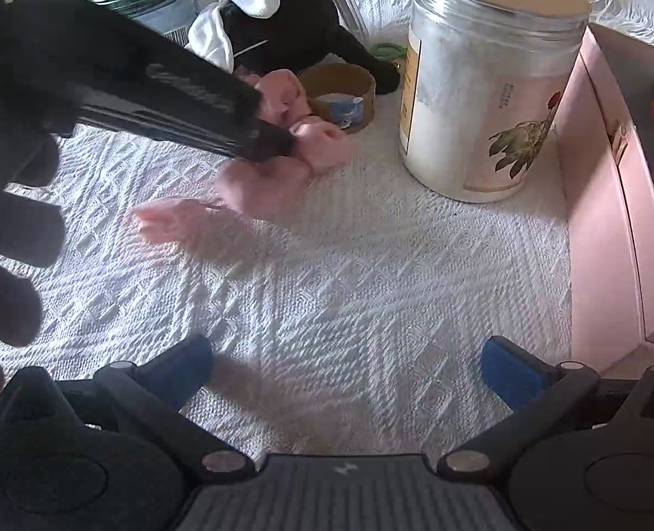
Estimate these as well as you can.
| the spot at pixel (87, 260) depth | 172 mm |
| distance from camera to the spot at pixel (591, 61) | 154 mm |
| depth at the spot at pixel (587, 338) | 129 mm |
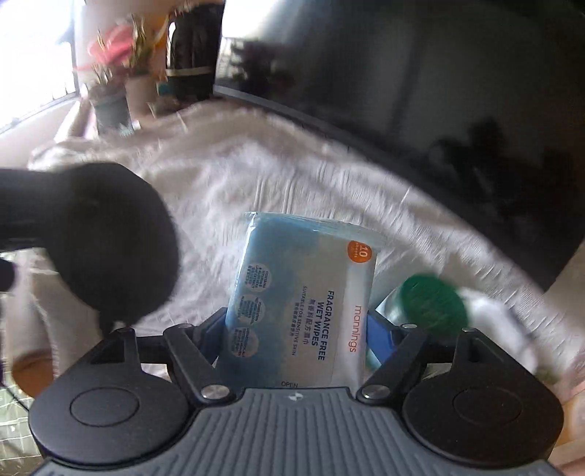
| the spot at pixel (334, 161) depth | 366 mm |
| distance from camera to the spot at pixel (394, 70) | 242 mm |
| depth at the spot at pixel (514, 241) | 195 mm |
